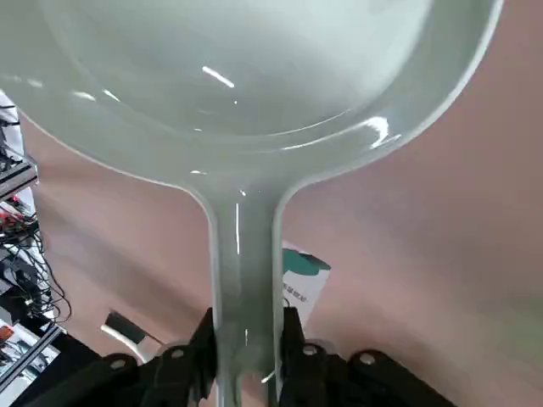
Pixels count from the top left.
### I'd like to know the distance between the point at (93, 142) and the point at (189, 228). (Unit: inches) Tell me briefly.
Estimated: 21.3 inches.

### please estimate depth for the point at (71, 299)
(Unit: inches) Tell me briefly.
About 50.1 inches from the camera.

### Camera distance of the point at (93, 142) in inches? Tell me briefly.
It's about 5.4 inches away.

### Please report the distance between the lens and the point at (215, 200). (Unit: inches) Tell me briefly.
I'd say 5.3 inches.

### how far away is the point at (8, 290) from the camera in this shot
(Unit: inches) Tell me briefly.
60.5 inches, roughly.

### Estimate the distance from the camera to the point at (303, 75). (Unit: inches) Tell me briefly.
Roughly 6.7 inches from the viewpoint.

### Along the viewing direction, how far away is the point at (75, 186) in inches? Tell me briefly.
The depth is 29.5 inches.

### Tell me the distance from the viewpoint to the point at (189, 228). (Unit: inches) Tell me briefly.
Approximately 26.2 inches.

